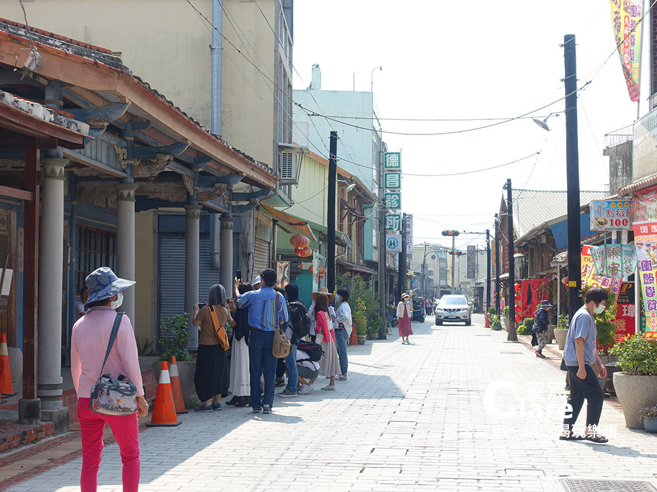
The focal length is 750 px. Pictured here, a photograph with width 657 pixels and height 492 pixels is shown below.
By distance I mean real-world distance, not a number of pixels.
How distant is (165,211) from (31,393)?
963 cm

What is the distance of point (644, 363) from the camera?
905 centimetres

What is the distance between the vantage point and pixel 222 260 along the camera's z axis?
1591cm

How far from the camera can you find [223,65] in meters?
19.9

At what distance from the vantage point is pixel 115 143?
10.2 metres

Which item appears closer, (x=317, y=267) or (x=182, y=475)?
(x=182, y=475)

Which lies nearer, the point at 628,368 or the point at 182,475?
the point at 182,475

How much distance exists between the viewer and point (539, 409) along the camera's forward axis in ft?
36.2

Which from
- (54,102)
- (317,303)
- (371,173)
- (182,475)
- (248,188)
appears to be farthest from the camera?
(371,173)

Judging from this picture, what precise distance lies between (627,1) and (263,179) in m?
8.21

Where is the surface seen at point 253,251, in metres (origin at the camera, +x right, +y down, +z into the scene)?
(-1.93, 0.14, 19.31)

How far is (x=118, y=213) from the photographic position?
435 inches

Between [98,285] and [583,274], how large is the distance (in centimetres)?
1199

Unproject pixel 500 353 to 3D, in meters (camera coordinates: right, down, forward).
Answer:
(5.28, 3.29, 23.06)

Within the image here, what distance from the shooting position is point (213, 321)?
10531 millimetres

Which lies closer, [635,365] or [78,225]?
[635,365]

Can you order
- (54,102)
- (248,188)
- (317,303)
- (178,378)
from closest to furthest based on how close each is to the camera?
1. (54,102)
2. (178,378)
3. (317,303)
4. (248,188)

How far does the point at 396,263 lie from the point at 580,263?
187 feet

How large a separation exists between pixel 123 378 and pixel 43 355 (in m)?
3.86

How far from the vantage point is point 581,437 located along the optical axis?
28.0ft

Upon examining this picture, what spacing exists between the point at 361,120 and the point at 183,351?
39003 millimetres

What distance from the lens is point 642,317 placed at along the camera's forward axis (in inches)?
593

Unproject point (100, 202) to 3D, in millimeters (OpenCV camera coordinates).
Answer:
(-4491, -862, 14859)
